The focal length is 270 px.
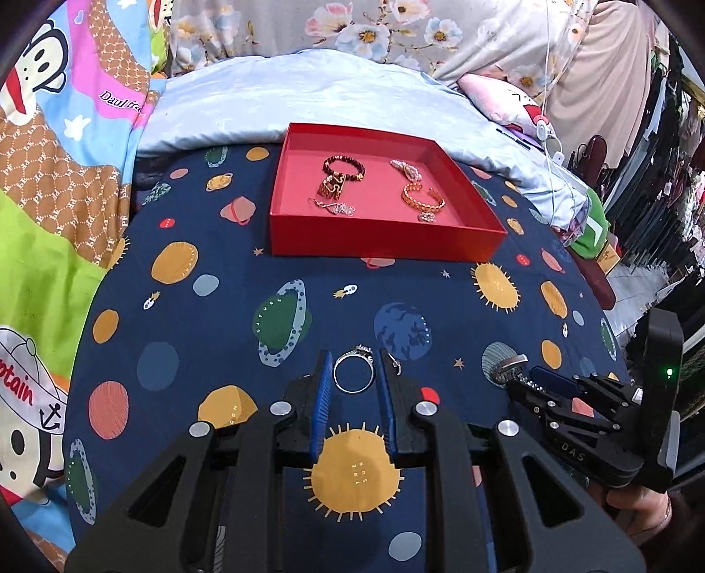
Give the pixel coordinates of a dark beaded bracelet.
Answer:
[345, 169]

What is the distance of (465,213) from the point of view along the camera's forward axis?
32.8cm

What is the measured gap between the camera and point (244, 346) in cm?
19.1

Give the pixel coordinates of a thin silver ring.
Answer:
(353, 373)

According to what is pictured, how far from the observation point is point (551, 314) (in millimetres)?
269

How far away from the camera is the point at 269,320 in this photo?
20.8 cm

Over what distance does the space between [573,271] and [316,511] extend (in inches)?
18.94

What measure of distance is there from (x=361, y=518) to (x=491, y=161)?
60.3cm

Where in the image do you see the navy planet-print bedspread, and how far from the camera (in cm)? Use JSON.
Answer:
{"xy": [220, 317], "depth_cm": 20.0}

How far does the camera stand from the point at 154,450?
125 millimetres

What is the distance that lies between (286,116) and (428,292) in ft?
1.24

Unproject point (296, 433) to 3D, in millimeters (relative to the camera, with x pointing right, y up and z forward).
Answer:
(-16, -42, 68)

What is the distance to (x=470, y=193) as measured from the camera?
1.036 feet

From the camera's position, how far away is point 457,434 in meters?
0.06

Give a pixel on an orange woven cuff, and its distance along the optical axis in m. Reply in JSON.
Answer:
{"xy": [422, 197], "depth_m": 0.355}

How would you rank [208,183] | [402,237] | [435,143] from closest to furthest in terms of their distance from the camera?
1. [402,237]
2. [208,183]
3. [435,143]

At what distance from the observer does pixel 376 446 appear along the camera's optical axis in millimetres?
164

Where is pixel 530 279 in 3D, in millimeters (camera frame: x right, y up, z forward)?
(230, 9, 297)

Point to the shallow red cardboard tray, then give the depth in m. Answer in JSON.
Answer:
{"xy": [384, 239], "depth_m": 0.244}

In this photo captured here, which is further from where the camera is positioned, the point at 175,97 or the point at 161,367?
the point at 175,97

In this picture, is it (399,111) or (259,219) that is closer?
(259,219)

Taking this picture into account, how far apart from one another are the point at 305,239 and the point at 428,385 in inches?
6.30
